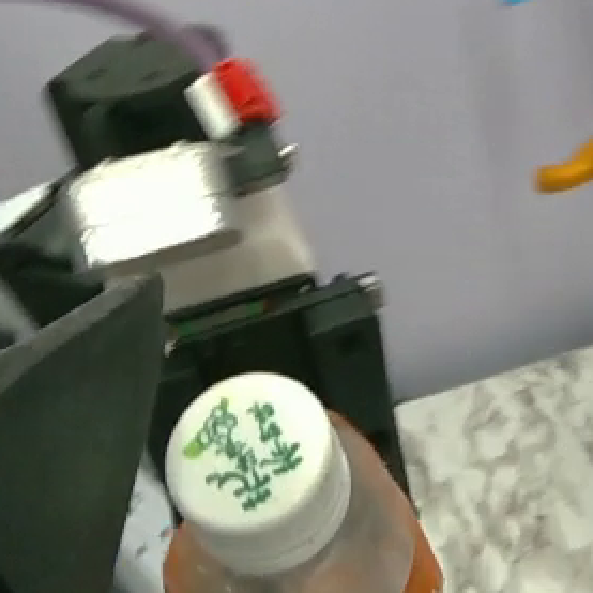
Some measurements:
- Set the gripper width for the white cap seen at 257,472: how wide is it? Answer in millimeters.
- 28 mm
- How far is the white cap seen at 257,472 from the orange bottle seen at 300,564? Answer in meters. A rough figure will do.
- Around 0.02 m, point to point.
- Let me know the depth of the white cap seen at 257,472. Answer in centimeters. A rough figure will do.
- Approximately 14 cm.
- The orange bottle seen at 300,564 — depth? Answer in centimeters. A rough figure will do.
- That's 15 cm.
